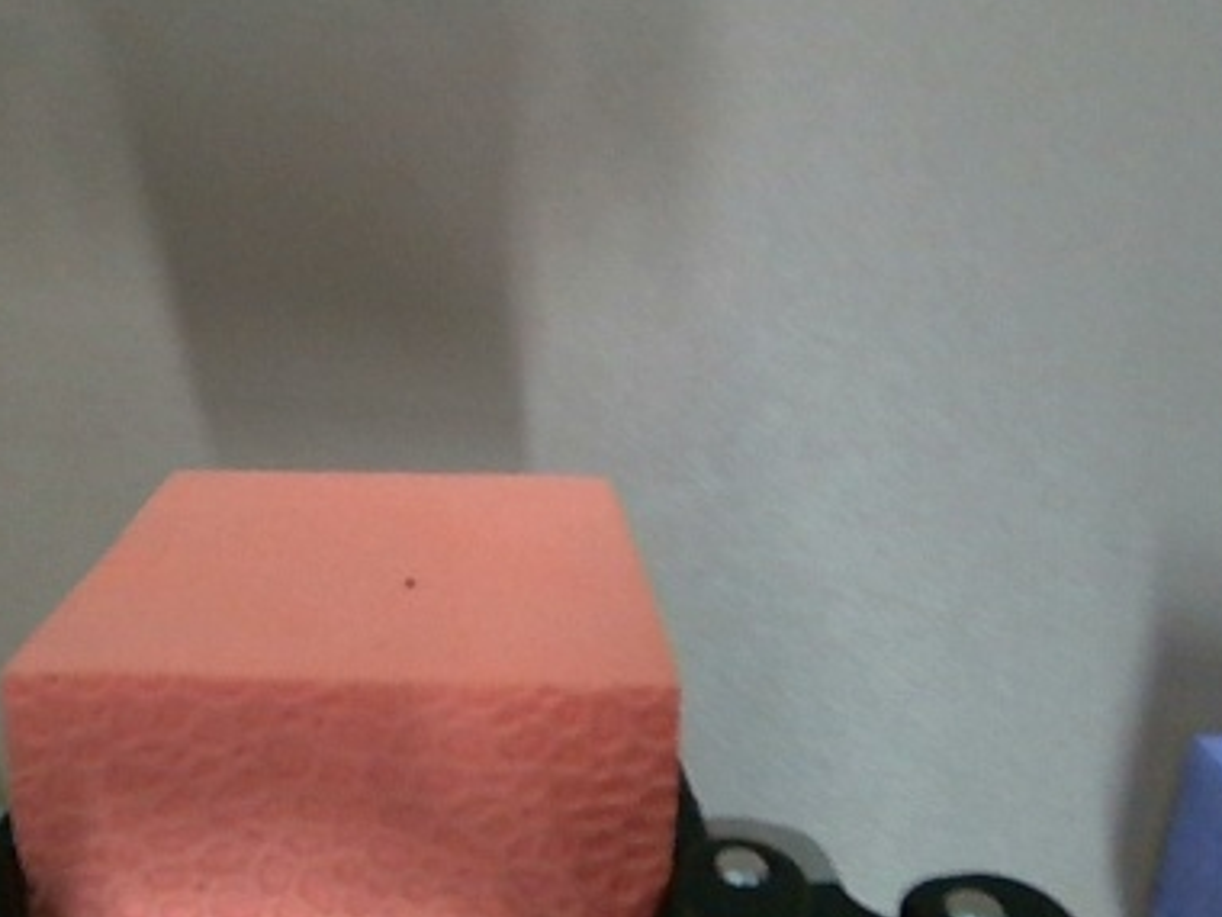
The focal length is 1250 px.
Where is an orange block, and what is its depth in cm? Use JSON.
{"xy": [342, 728], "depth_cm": 11.2}
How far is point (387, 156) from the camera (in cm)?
22.6
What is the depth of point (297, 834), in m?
0.11
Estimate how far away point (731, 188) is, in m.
0.22
